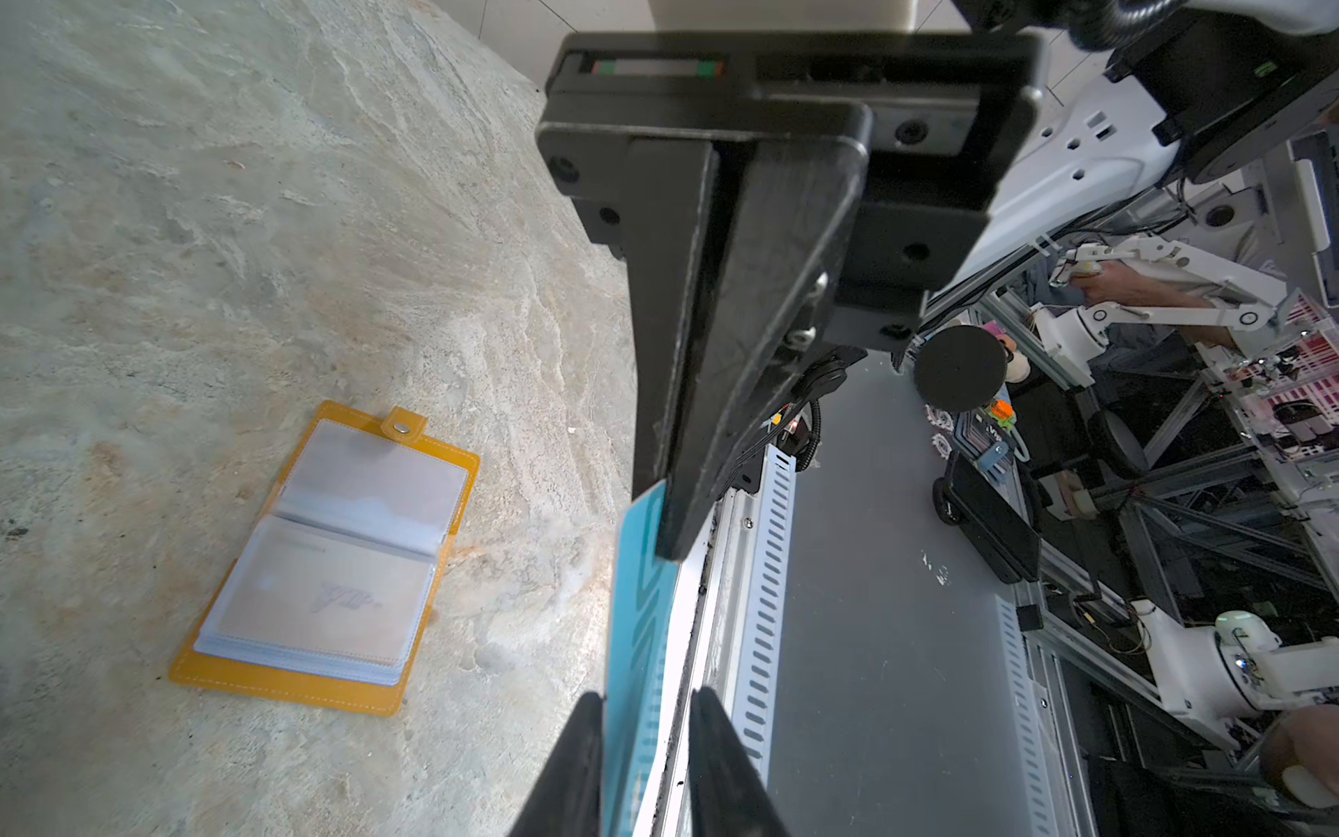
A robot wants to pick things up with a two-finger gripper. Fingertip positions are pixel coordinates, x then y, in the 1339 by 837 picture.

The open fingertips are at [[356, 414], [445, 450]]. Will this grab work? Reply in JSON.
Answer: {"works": true}

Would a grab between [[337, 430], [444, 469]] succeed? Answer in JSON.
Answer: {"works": false, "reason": "slips"}

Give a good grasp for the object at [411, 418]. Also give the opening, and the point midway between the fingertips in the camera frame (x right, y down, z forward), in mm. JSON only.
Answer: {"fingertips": [[392, 458], [412, 406]], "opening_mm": 41, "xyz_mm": [-166, -9, 319]}

